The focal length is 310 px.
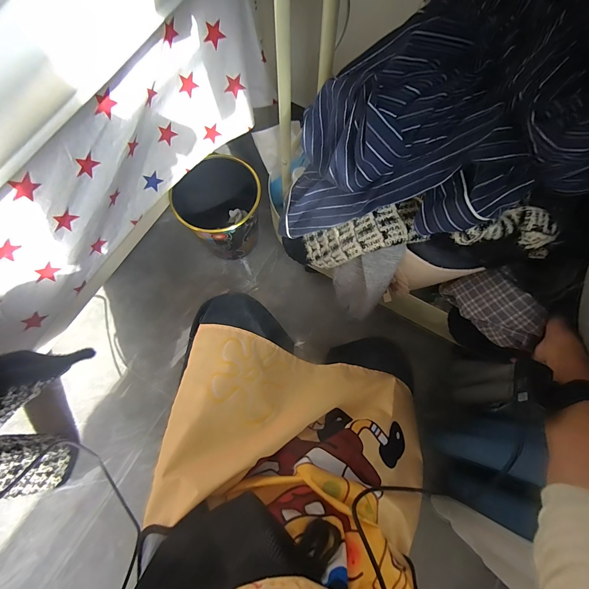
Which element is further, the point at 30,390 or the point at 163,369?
the point at 163,369

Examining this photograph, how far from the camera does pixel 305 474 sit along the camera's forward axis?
0.386 metres

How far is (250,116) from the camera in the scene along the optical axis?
613 millimetres

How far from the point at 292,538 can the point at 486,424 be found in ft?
1.431

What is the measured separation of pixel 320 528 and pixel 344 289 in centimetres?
36.0

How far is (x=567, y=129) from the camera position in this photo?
0.876ft

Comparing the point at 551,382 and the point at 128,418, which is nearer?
the point at 551,382

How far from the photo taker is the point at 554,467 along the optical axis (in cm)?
29.5

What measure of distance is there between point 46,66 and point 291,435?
52.2cm

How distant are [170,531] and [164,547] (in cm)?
1.8

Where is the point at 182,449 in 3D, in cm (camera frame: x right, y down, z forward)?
(-15.0, 20.8, 41.1)

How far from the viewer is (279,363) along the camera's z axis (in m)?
0.536

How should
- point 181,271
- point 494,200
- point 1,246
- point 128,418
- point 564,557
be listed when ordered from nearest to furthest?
1. point 564,557
2. point 494,200
3. point 1,246
4. point 128,418
5. point 181,271

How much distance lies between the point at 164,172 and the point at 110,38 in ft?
0.804

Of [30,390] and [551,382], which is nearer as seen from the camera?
[551,382]

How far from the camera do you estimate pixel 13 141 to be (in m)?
0.320

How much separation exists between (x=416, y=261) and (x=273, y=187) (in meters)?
0.385

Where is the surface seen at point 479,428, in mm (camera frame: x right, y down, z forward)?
(356, 259, 591)

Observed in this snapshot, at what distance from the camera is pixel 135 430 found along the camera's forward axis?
0.693 meters

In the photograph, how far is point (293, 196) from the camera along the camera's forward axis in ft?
1.704

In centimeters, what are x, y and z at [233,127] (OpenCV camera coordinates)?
(-12.3, -33.7, 61.9)

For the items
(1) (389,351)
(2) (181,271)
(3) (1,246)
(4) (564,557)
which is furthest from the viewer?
(2) (181,271)

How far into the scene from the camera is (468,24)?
311mm
